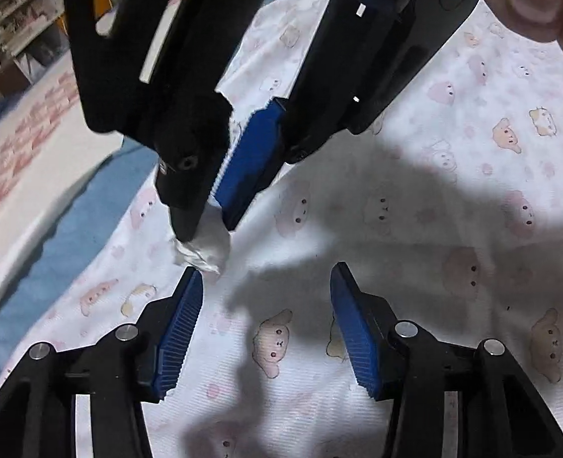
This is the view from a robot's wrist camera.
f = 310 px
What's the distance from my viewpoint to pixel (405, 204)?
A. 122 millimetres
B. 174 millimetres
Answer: B.
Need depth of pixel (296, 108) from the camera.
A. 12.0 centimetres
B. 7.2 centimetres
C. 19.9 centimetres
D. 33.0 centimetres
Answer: A.
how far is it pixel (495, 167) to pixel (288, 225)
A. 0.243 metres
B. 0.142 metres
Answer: B.
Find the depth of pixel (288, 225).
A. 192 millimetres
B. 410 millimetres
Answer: A.
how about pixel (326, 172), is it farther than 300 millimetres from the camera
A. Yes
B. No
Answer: B.
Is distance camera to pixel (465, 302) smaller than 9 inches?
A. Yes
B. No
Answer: A.
